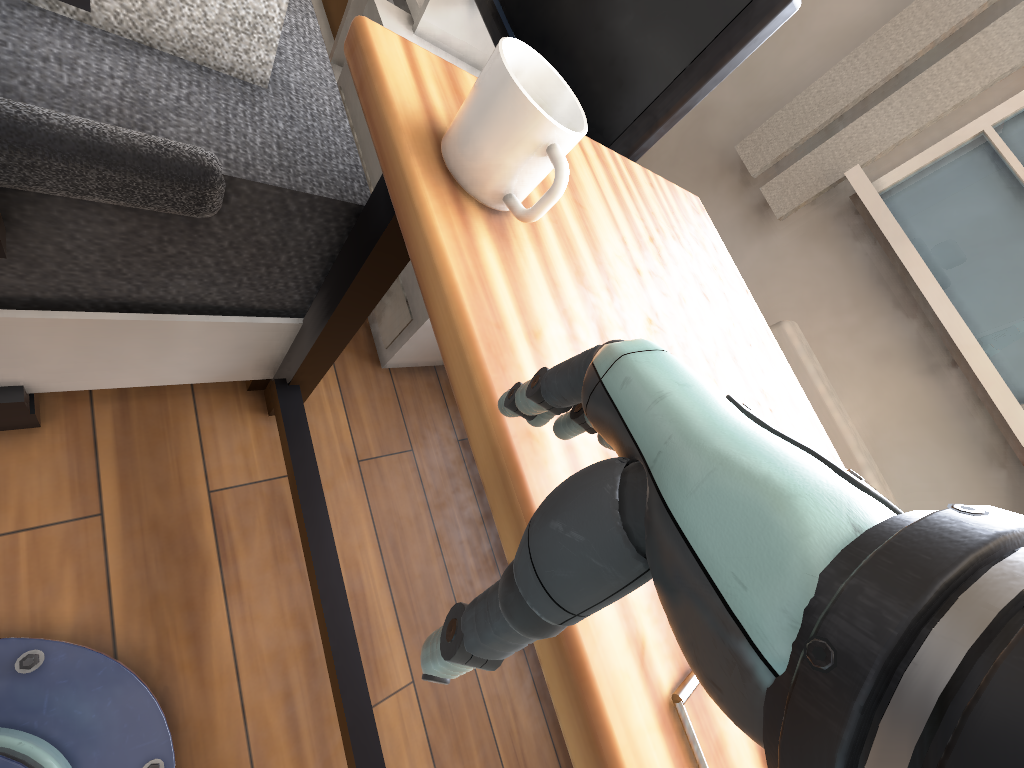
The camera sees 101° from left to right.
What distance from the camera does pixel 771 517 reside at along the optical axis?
68 millimetres

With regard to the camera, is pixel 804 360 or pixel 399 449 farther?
pixel 804 360

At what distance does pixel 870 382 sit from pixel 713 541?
246.6 centimetres

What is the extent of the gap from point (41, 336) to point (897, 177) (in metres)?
2.639

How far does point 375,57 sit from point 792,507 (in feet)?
1.471

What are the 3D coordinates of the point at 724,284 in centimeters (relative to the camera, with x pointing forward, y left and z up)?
(72.1, -36.0, 16.8)

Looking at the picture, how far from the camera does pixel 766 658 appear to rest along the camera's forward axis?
6.1 cm

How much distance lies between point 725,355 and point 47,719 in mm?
999

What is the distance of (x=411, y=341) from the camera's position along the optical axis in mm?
1013

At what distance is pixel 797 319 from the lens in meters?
2.130

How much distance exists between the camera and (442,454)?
1.113 meters

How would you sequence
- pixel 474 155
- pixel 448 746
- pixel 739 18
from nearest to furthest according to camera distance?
pixel 474 155 → pixel 739 18 → pixel 448 746

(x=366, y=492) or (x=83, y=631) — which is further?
(x=366, y=492)

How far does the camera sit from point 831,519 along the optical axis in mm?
67

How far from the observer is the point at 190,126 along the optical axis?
0.439 m

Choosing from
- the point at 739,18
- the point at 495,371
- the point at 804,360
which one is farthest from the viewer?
the point at 804,360

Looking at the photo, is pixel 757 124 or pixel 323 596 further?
pixel 757 124

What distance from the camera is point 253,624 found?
2.423ft

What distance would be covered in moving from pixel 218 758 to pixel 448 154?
90.7cm

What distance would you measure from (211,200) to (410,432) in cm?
71.0

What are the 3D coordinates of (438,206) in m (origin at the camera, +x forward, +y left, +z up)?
(0.331, 0.057, 0.138)

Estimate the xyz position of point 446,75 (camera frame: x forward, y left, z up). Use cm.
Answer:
(42.3, 6.5, 30.7)

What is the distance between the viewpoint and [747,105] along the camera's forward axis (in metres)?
2.218
